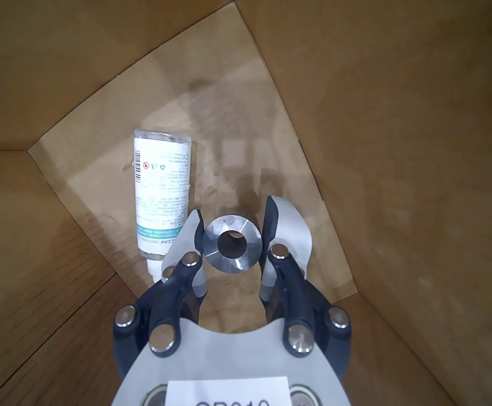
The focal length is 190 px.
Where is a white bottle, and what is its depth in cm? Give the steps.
Position in the image: (163, 155)
Edge pixels: (135, 205), (187, 207)
Size in the image = √((187 - 135)² + (207 - 205)²) = 52 px
True size ≈ 3.7 cm
Depth = focal length · true size / size in the image = 190 · 3.7 / 52 = 13.5 cm
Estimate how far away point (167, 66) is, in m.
0.14
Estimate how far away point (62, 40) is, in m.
0.08
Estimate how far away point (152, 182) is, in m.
0.13
